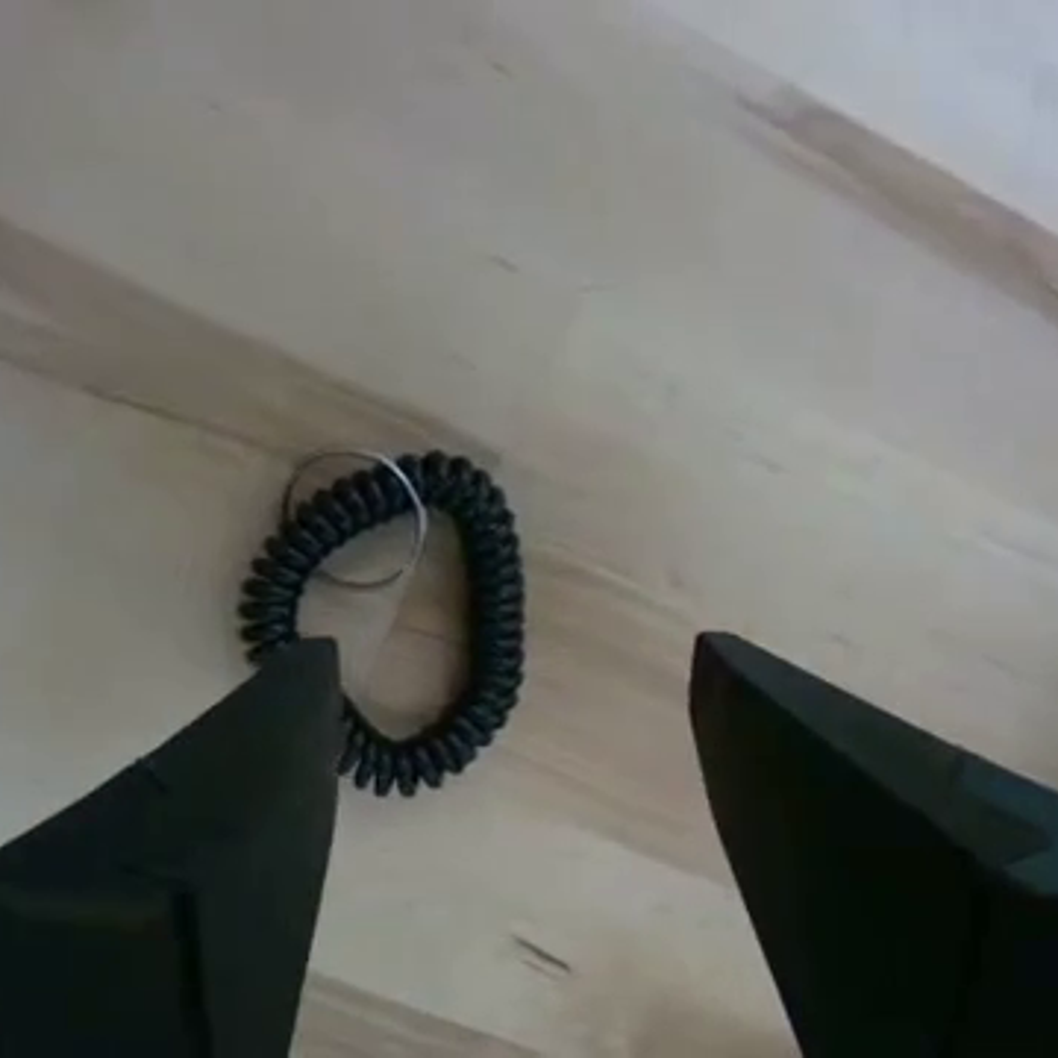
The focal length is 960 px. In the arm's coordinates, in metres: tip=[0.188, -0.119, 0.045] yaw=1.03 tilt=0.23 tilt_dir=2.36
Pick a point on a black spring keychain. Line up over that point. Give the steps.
Black spring keychain: at (386, 615)
Spot straight below the gripper: (490, 589)
Offset right in the image ≈ -0.017 m
Offset up in the image ≈ -0.006 m
Image right, in the arm's axes = (cos(yaw), sin(yaw)) = (cos(1.03), sin(1.03)) = (0.515, 0.857)
Image up, in the arm's axes = (-sin(yaw), cos(yaw)) = (-0.857, 0.515)
Move = offset right × image right + offset up × image up = -0.017 × (0.515, 0.857) + (-0.006) × (-0.857, 0.515) = (-0.004, -0.018) m
Goal = tip + move = (0.188, -0.119) + (-0.004, -0.018) = (0.184, -0.137) m
Distance to move = √((-0.004)² + (-0.018)²) = 0.018 m
Lined up before moving (within 0.02 m)? 0.018 < 0.02, so yes
